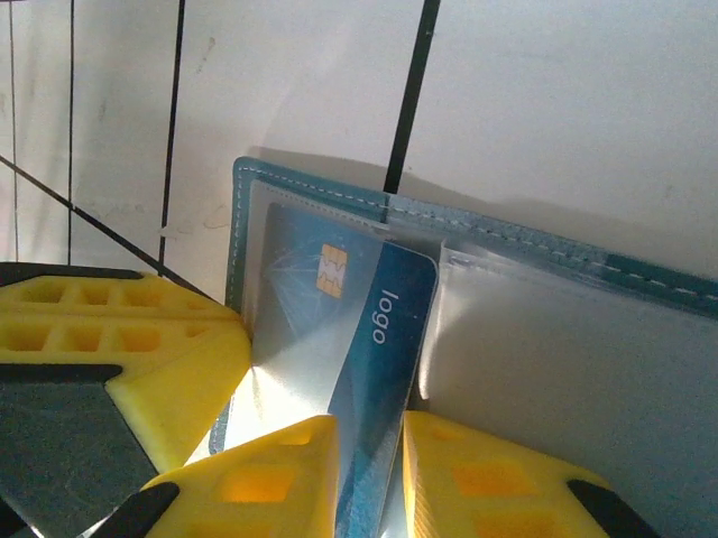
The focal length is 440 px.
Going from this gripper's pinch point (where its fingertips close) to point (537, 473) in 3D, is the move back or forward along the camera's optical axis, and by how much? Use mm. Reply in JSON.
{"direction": "back", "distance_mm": 27}

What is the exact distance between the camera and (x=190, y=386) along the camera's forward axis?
10.9 cm

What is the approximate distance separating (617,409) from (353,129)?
7.8cm

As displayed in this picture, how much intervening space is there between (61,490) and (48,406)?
0.025m

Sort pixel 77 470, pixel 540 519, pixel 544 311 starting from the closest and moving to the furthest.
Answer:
1. pixel 540 519
2. pixel 544 311
3. pixel 77 470

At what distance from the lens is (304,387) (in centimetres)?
11.3

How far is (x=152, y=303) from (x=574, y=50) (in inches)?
4.77

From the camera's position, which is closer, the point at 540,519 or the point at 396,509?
the point at 540,519

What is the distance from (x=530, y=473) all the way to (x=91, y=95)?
0.227 meters

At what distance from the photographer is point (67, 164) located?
22.6 centimetres

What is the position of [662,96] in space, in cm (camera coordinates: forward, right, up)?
(6.5, 4.5, 2.6)

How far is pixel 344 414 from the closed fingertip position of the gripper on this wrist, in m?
0.011

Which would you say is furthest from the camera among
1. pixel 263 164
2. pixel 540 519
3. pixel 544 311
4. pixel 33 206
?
pixel 33 206

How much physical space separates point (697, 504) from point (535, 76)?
0.238ft

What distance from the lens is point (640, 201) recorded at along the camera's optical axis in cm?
6.9

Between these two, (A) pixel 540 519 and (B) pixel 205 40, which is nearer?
(A) pixel 540 519

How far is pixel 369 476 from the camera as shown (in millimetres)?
99

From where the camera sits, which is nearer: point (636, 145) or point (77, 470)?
point (636, 145)

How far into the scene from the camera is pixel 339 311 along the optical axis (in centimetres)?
10.2

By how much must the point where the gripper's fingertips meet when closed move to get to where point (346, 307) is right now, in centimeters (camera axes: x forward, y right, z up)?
(0.7, -0.5, 2.7)

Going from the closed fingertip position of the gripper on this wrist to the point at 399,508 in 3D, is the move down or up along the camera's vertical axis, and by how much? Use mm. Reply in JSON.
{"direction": "down", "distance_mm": 17}

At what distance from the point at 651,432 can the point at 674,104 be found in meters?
0.049

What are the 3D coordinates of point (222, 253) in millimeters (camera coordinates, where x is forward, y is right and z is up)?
(144, -44, 6)

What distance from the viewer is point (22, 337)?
0.104 m

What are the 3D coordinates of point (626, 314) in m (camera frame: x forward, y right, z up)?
(0.070, 0.043, -0.006)

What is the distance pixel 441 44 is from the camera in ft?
0.287

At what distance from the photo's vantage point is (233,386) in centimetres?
12.4
